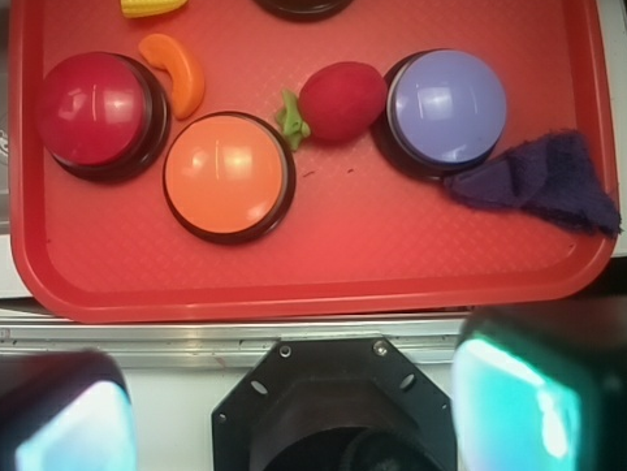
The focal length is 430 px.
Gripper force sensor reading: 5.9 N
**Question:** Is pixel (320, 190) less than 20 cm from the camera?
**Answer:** Nope

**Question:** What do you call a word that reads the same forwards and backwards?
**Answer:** A palindrome

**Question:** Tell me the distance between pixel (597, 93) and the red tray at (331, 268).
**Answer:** 22.7 cm

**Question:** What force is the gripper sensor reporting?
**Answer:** The gripper sensor is reporting a force of 5.9 N.

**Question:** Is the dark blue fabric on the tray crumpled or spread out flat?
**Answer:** Crumpled

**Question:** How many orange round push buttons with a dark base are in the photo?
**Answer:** One

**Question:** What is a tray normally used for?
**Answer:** Carrying or holding items

